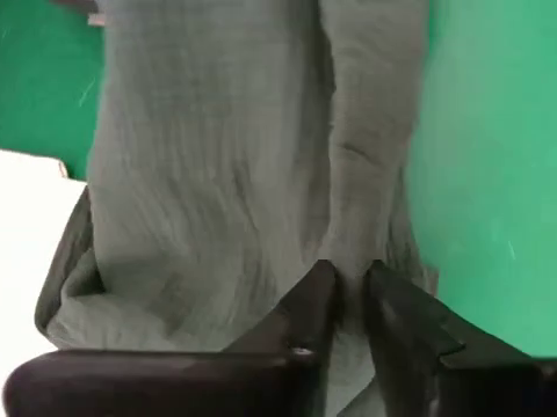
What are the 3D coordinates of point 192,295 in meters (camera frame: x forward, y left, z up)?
(0.171, 0.039, -0.039)

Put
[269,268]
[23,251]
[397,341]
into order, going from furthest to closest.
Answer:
[23,251] > [269,268] > [397,341]

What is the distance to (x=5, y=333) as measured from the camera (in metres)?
0.279

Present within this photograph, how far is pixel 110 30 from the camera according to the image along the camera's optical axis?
0.175 metres

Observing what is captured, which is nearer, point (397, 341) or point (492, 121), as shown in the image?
point (397, 341)

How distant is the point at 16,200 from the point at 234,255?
0.697ft

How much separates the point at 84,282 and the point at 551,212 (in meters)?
0.244

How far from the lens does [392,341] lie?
0.070m

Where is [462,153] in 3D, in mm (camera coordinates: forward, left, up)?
(219, -111, 33)

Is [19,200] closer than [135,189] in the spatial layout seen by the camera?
No

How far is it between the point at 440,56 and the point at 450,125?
4.6cm

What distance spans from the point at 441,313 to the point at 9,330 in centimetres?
31.3

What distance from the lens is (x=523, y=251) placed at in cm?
20.3

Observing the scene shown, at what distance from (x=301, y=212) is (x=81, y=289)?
0.102 m

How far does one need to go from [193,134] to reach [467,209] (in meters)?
0.159

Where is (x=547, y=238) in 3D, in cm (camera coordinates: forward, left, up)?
(20.1, -15.2, -1.7)

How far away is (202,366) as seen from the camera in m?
0.035

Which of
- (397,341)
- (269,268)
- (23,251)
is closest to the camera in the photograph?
(397,341)

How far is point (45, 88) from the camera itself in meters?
0.315

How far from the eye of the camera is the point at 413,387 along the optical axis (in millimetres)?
61

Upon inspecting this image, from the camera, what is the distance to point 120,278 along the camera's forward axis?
0.564 feet

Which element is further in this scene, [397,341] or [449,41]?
[449,41]

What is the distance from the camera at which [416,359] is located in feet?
0.192
